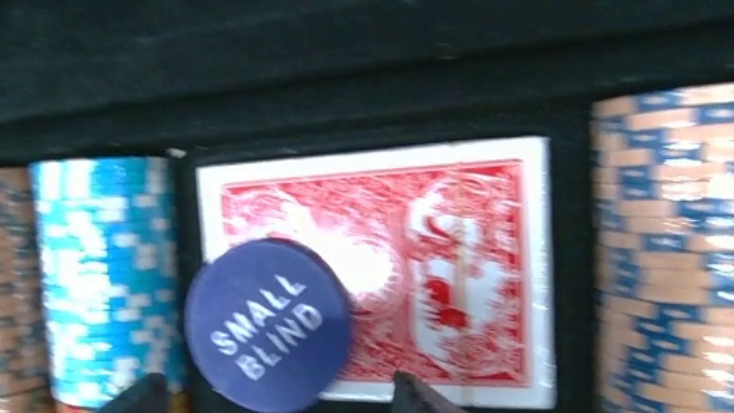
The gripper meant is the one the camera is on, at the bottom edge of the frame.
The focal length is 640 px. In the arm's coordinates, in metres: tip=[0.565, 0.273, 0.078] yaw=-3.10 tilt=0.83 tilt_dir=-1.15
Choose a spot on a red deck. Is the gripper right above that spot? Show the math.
Red deck: pixel (445, 272)
Going straight down, the gripper lands at: (313, 374)
Gap right in the image ≈ 0.034 m
Gap up in the image ≈ 0.028 m
Image right, in the arm's axes = (cos(yaw), sin(yaw)) = (cos(-3.10), sin(-3.10)) = (-0.999, -0.042)
Image up, in the arm's axes = (-sin(yaw), cos(yaw)) = (0.042, -0.999)
Move = gap right × image right + gap up × image up = 0.034 × (-0.999, -0.042) + 0.028 × (0.042, -0.999) = (-0.033, -0.029) m
New position = tip + move = (0.565, 0.273) + (-0.033, -0.029) = (0.532, 0.244) m
Length of the move = √((-0.033)² + (-0.029)²) = 0.044 m
Lined up (within 0.02 m)? 0.044 ≥ 0.02, so no
